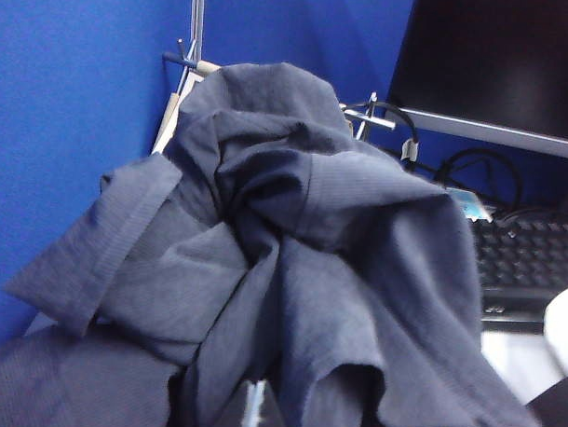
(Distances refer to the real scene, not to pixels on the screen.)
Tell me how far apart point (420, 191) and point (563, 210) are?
1.447 feet

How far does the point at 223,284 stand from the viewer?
22.8 cm

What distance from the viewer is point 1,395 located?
0.186 m

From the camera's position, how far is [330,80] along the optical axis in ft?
1.824

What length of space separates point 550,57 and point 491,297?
228 millimetres

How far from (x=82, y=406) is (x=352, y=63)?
481 millimetres

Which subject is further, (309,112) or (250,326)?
(309,112)

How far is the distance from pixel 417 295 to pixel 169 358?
132 millimetres

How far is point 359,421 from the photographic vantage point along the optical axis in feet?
0.610

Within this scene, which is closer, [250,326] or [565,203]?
[250,326]

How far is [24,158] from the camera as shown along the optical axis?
0.242 meters

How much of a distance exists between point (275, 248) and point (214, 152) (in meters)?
0.074

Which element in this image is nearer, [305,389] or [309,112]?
[305,389]

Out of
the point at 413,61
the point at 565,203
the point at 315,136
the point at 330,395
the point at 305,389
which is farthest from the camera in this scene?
the point at 565,203

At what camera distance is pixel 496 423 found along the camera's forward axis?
0.193 m

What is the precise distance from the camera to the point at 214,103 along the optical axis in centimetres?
29.2

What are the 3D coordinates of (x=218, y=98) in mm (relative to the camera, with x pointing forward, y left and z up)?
(298, 46, 80)

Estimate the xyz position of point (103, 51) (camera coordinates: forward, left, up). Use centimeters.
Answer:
(31.2, 13.0, 11.7)

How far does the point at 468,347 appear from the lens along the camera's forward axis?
209 mm

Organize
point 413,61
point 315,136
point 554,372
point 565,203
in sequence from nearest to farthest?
point 315,136 < point 554,372 < point 413,61 < point 565,203

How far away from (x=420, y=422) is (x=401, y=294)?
6.5cm

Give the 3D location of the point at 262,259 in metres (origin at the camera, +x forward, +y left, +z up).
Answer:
(0.243, 0.013, -0.027)

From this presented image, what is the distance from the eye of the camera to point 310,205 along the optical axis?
8.81 inches
